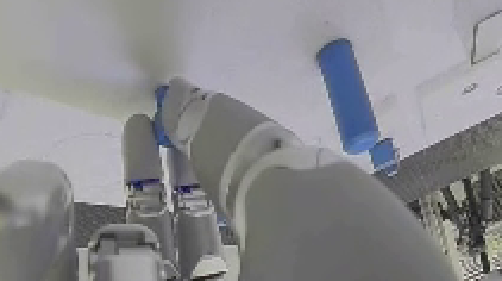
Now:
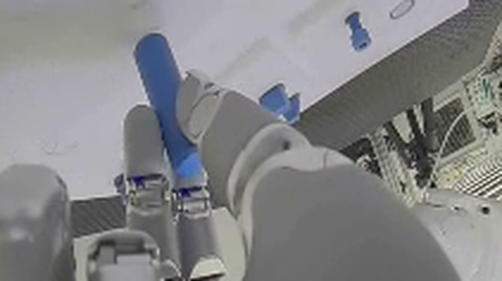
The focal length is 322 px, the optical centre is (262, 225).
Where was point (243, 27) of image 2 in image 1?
[390, 80]
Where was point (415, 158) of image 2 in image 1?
[468, 225]
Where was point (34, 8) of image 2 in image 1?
[245, 7]
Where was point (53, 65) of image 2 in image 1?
[229, 70]
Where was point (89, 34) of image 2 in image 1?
[275, 51]
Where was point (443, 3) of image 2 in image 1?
out of view
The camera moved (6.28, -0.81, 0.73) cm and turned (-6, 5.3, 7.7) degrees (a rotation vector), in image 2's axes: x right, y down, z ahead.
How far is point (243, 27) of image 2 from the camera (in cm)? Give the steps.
Match in image 1: (390, 80)
Lens distortion: too large to triangulate
Depth by eye ≈ 17.7 cm
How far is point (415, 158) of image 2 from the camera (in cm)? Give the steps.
Match in image 1: (468, 225)
Lens distortion: too large to triangulate
Depth by eye ≈ 76.8 cm
